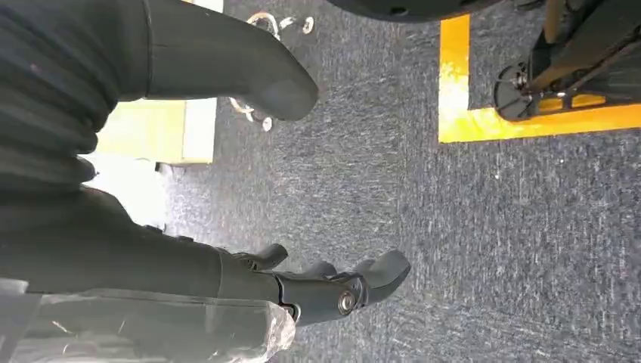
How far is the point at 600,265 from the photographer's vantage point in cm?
45.7

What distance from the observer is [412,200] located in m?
0.670

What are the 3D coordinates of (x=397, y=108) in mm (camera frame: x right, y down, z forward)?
(165, -162, 702)

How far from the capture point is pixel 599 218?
460mm

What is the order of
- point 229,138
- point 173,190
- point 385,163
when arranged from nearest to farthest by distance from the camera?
1. point 385,163
2. point 229,138
3. point 173,190

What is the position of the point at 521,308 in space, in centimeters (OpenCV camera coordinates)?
(32.4, 20.2, 52.5)

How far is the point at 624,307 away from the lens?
439 mm

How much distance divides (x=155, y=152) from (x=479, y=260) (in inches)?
46.25

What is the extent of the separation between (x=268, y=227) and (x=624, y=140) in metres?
0.832

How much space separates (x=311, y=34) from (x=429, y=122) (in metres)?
0.455

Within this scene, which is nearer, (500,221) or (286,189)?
(500,221)

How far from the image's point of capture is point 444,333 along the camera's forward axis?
611 mm

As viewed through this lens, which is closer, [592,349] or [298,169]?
[592,349]

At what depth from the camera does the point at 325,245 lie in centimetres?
83.6

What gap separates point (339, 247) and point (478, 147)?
390mm

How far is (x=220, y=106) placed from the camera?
125.6cm

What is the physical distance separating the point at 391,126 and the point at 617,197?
39.7 cm

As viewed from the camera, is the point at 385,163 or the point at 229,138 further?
the point at 229,138

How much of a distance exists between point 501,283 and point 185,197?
1280 mm

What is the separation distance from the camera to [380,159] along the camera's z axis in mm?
728

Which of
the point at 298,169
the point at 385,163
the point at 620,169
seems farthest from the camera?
the point at 298,169

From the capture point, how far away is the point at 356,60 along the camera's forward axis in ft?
2.584

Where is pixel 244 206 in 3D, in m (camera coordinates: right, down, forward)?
(-0.261, 0.075, 1.114)
